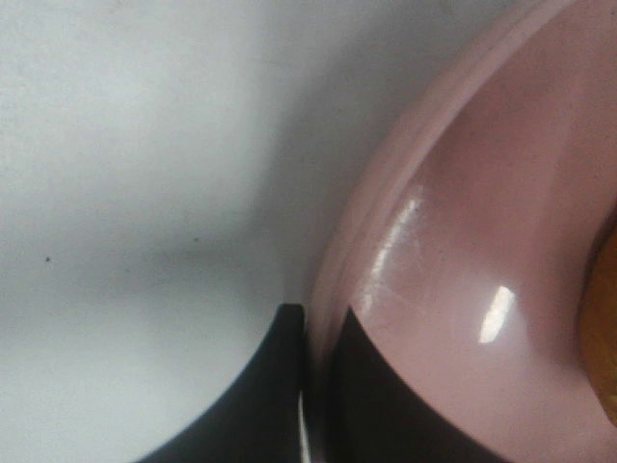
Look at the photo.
### How far does the pink plate at <463, 251> lie from the point of view of this shot? Answer in a sentence.
In this image, the depth of the pink plate at <463, 251> is roughly 4.7 inches.

### Need depth of the burger at <606, 329> from the camera. Answer in a sentence.
In this image, the depth of the burger at <606, 329> is roughly 5.1 inches.

### Between the point at <539, 151> and the point at <563, 439>, which is further from where the shot was taken? Answer in a sentence.
Checking the point at <563, 439> against the point at <539, 151>, the farther from the camera turns out to be the point at <563, 439>.

### camera to the point at <76, 293> distance pls
Answer in a sentence.
The camera is separated from the point at <76, 293> by 4.4 inches.

